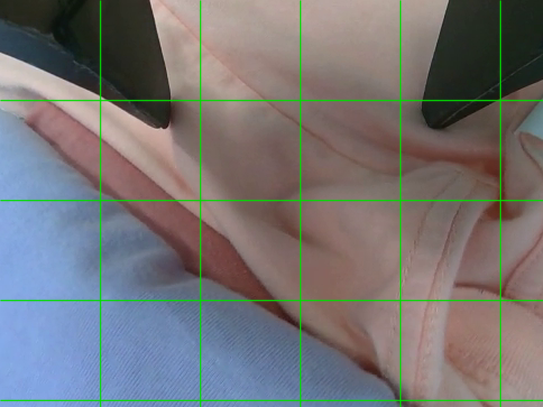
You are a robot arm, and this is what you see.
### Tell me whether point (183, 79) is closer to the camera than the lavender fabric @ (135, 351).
no

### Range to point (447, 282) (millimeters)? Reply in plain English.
Estimated at 103 mm.

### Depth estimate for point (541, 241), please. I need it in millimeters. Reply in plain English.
About 112 mm.

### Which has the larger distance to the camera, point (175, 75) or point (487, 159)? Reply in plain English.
Point (175, 75) is more distant.

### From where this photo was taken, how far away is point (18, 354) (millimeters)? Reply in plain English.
Depth: 108 mm.

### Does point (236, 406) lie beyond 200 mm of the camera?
no

